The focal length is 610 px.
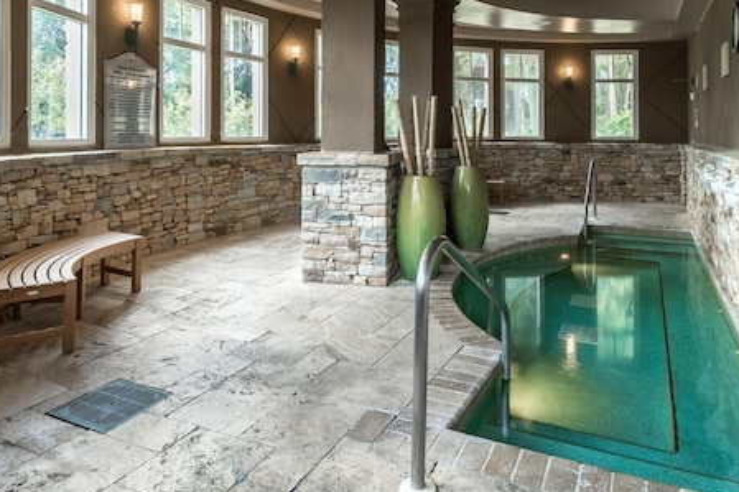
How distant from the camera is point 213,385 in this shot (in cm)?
297

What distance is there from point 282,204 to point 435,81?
9.88 feet

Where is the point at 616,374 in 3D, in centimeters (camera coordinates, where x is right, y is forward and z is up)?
(137, 346, -71)

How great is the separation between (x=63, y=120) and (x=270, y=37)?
3.53m

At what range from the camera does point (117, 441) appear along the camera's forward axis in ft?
7.97

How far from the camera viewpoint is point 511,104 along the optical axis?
11.1m

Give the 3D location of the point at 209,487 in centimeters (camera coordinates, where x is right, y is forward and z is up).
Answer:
(-54, 213, -82)

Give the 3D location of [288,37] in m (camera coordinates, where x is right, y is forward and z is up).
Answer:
(-1.13, 8.33, 2.93)

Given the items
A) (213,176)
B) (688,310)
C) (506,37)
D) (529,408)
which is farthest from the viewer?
(506,37)

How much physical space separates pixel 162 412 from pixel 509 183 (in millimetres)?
9127

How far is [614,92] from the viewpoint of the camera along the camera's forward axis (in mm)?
10943

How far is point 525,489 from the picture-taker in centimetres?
212

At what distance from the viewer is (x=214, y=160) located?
23.2 ft

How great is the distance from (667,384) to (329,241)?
2.65m

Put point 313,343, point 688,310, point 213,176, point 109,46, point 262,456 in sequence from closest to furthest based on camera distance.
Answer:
point 262,456 < point 313,343 < point 688,310 < point 109,46 < point 213,176

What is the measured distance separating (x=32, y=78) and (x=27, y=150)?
1.99ft

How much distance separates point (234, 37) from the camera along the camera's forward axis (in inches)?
299

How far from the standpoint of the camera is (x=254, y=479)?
2180mm

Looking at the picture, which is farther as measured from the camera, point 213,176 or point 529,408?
point 213,176

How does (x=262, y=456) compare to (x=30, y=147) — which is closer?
(x=262, y=456)

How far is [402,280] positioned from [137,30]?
146 inches

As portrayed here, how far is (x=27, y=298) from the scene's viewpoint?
10.5 feet

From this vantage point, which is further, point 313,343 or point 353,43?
point 353,43
